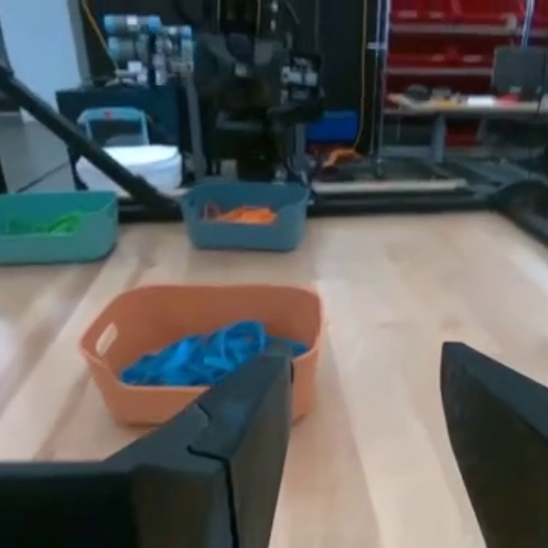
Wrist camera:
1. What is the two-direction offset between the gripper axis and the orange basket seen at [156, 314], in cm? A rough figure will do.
left: 14; down: 11
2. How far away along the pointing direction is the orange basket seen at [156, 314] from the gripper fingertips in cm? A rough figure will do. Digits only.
25
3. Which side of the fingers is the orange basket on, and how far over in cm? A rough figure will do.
left: 14
